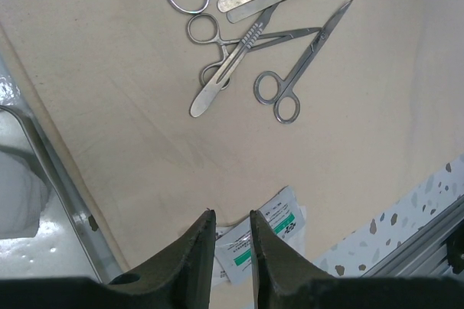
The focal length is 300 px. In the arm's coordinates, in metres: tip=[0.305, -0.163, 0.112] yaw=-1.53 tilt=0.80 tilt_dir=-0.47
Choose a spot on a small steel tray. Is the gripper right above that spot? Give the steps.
Small steel tray: at (47, 154)
Where the gripper would land: (181, 176)
Error right in the image: about -0.087 m
Error up in the image: about 0.023 m
Image right, in the arm's axes = (cos(yaw), sin(yaw)) = (cos(-1.53), sin(-1.53)) = (0.041, -0.999)
Image up, in the arm's axes = (-sin(yaw), cos(yaw)) = (0.999, 0.041)
Move = error right * image right + error up * image up = -0.087 * (0.041, -0.999) + 0.023 * (0.999, 0.041) = (0.019, 0.088) m
Goal = tip + move = (0.305, -0.163) + (0.019, 0.088) = (0.324, -0.075) m
Distance to move = sqrt(0.019^2 + 0.088^2) = 0.090 m
Lined up (within 0.02 m)? 0.090 >= 0.02, so no
